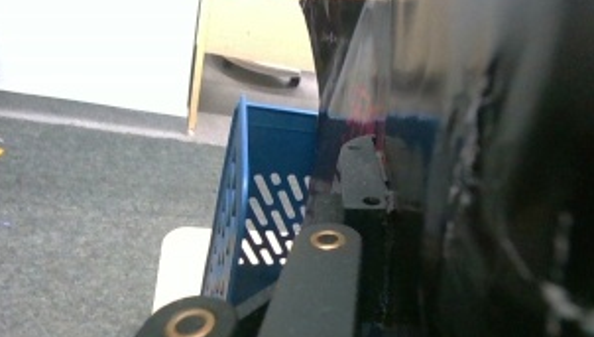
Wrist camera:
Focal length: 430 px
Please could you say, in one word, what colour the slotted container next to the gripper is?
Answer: Blue
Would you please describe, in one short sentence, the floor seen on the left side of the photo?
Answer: The floor is covered with what looks like grey carpet.
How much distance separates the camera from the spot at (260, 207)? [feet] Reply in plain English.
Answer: The spot at (260, 207) sits about 0.9 feet away.
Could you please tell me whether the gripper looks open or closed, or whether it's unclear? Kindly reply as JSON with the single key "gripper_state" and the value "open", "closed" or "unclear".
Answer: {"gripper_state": "unclear"}
